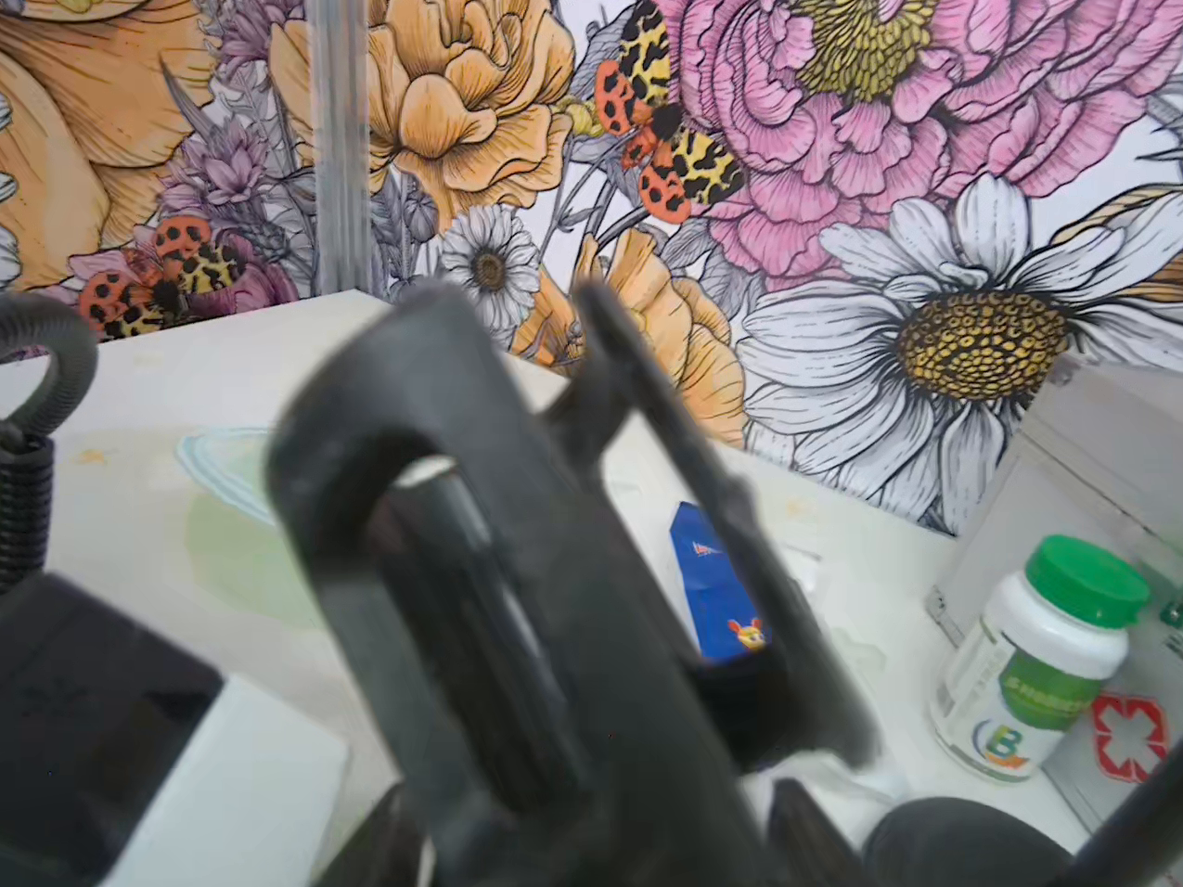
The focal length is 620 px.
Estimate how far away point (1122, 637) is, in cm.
26.2
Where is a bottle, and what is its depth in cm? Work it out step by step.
Pixel: (1045, 649)
Endpoints: (957, 756), (1113, 554)
Apparent span = sqrt((1113 - 957)^2 + (756 - 554)^2) = 255 px
Physical span ≈ 10.9 cm
Distance from the camera = focal length * physical span / apparent span = 620 * 10.9 / 255 = 26.5 cm
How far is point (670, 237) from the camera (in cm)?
54.4
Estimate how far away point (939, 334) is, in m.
0.468
